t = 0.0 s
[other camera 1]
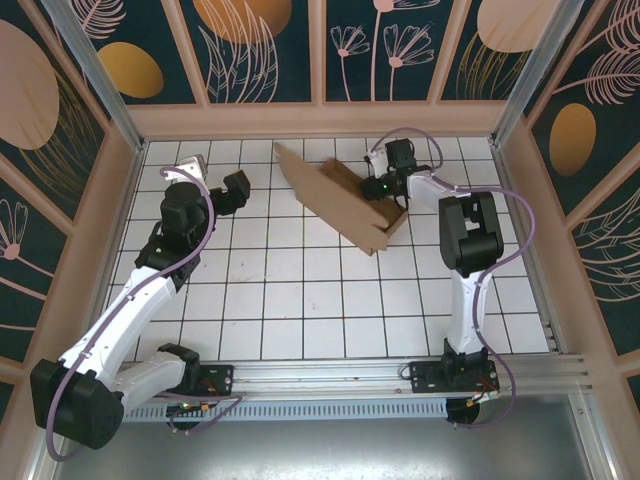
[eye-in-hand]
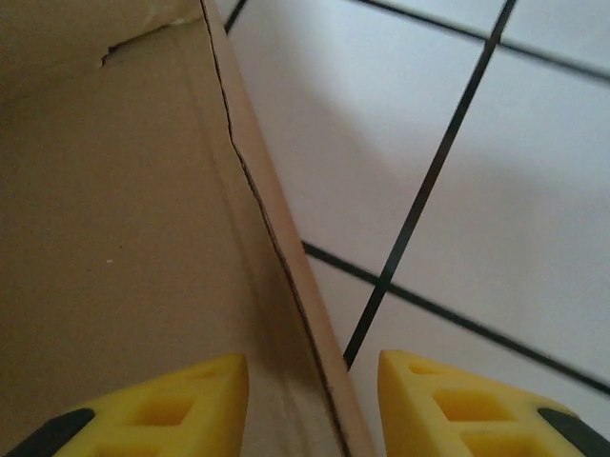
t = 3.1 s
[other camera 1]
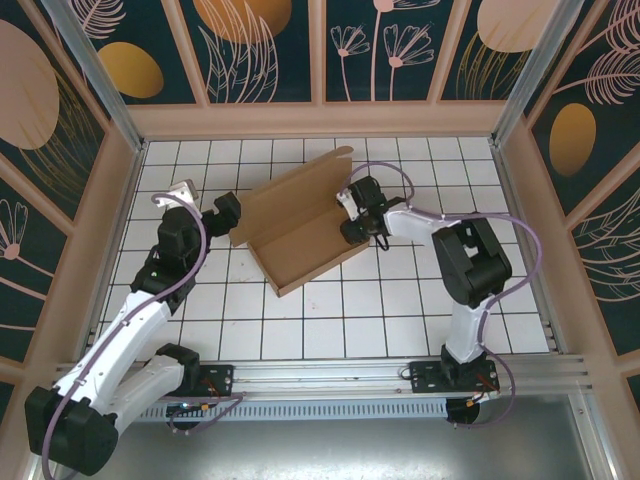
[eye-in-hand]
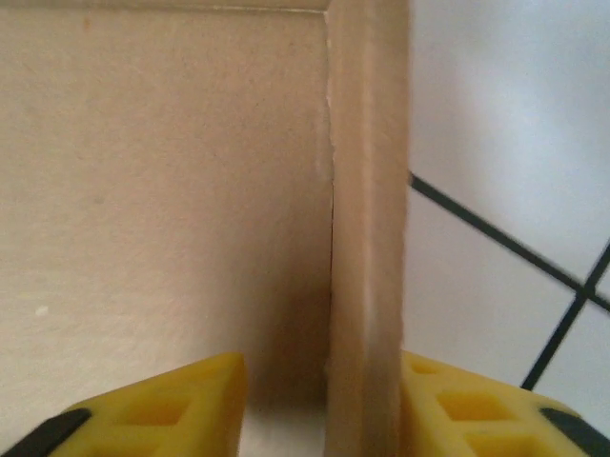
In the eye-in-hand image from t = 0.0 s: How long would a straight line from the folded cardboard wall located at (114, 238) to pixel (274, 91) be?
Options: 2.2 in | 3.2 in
3.2 in
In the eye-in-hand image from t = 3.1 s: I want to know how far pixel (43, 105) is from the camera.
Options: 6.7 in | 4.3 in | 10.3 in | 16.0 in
4.3 in
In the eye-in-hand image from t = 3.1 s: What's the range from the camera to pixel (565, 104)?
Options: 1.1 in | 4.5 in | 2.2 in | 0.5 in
4.5 in
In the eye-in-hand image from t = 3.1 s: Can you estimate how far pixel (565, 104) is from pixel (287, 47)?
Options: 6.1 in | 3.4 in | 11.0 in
3.4 in
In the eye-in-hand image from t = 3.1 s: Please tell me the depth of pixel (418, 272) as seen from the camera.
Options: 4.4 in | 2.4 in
4.4 in
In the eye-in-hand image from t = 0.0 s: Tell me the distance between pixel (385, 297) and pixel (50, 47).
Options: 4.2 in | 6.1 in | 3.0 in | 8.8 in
6.1 in
